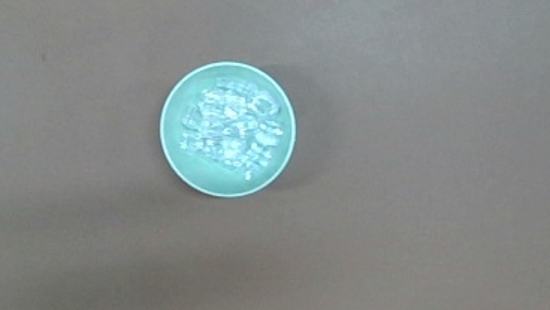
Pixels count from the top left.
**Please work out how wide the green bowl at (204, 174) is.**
Approx. 0.137m.

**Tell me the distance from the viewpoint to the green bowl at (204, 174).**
Approx. 0.605m.

